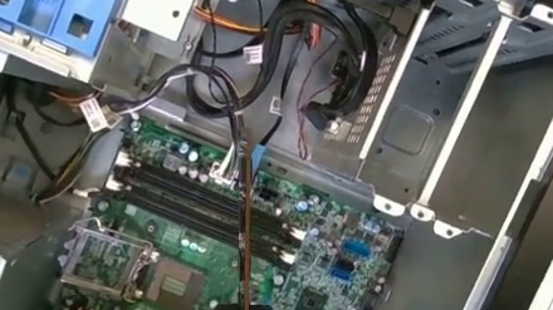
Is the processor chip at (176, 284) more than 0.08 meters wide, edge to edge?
nope
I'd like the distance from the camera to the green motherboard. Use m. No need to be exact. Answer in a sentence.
That's 0.41 meters.
